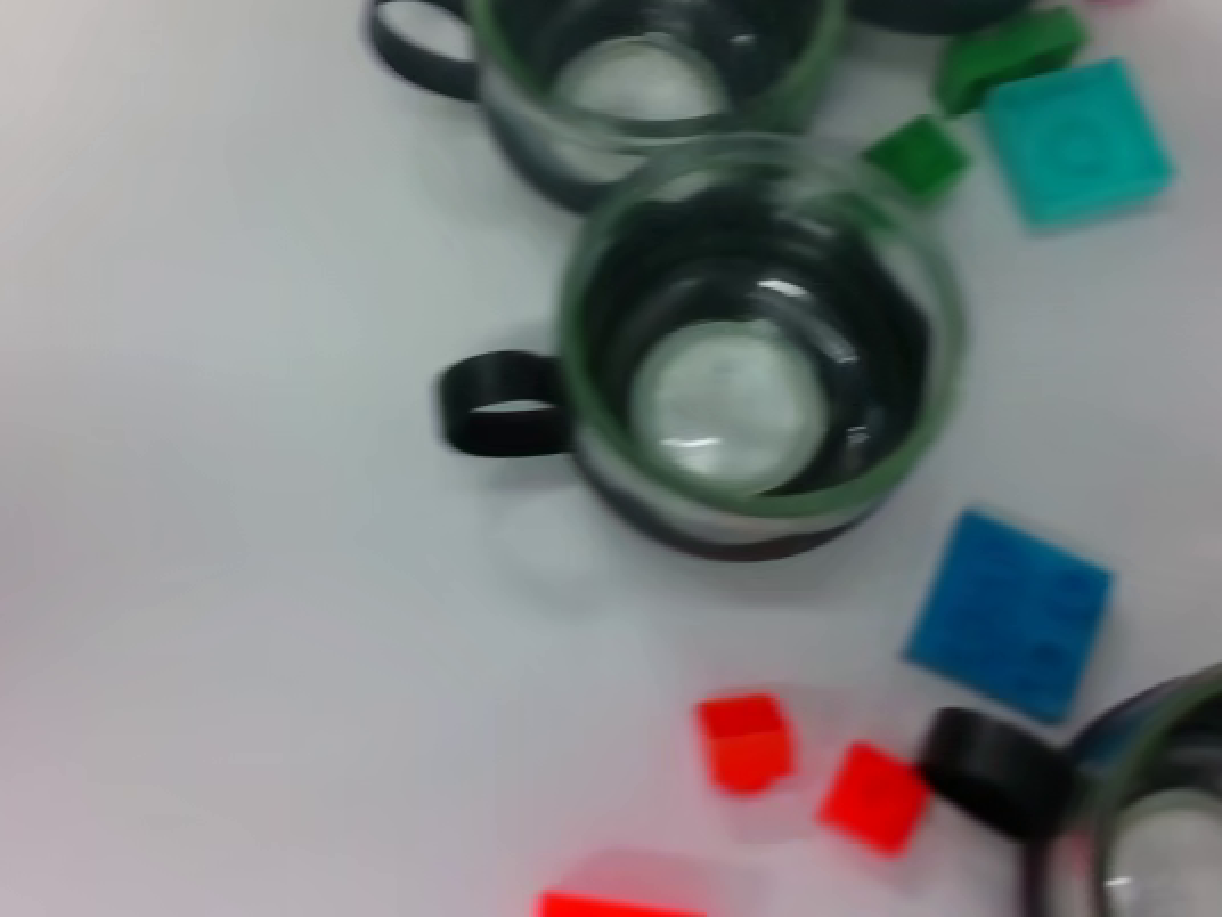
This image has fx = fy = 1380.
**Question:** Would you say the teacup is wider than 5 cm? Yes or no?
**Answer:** Yes

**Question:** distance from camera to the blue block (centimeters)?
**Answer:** Approximately 27.2 cm

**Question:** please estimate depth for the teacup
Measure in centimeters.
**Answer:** Approximately 29.7 cm

